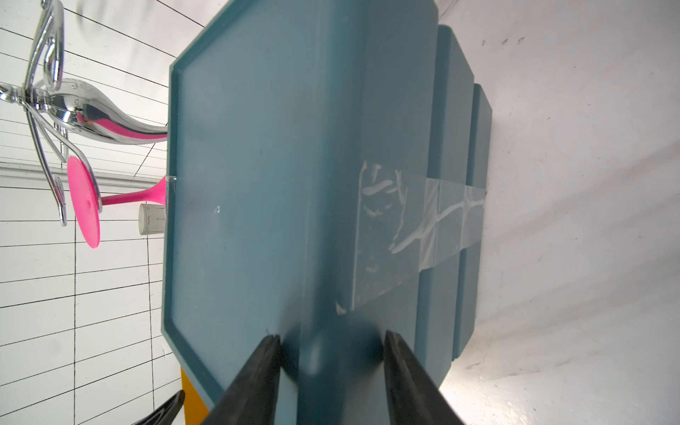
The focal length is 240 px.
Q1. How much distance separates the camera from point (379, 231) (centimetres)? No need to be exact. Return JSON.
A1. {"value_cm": 9}

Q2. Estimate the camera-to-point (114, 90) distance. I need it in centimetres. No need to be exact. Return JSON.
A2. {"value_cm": 42}

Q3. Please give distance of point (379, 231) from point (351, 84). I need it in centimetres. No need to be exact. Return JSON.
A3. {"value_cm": 5}

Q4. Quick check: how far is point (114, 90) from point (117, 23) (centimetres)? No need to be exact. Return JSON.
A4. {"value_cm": 15}

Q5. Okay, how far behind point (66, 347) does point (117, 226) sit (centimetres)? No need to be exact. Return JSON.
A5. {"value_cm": 13}

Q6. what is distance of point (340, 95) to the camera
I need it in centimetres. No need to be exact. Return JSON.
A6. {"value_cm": 8}

